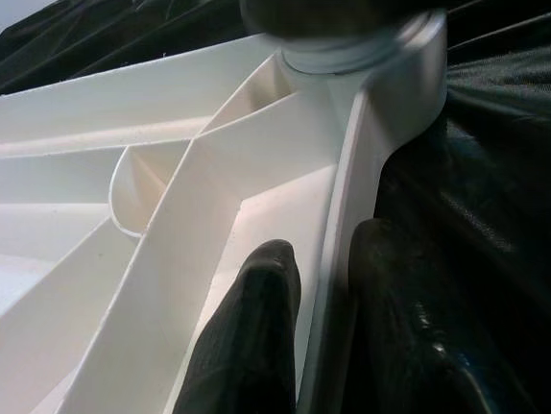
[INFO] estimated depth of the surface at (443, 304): 62 mm
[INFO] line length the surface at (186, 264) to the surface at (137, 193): 43 mm
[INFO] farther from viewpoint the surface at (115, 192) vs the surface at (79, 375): The surface at (115, 192)
